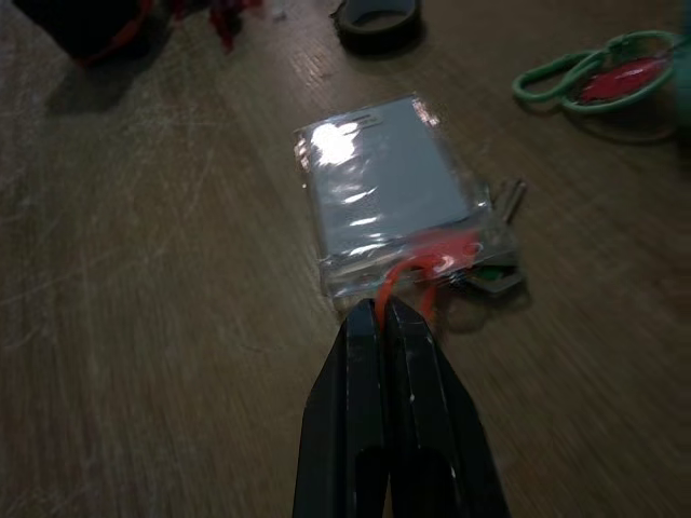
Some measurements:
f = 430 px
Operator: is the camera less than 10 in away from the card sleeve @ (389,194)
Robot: yes
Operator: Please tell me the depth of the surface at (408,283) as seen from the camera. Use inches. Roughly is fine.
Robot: About 6 in.
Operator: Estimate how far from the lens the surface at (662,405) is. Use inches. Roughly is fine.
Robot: The depth is 5 in.
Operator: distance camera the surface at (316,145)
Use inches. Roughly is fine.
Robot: Approximately 8 in.
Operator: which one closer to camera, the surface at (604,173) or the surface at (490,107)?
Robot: The surface at (604,173) is nearer.
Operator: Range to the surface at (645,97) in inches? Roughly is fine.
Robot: Approximately 7 in.
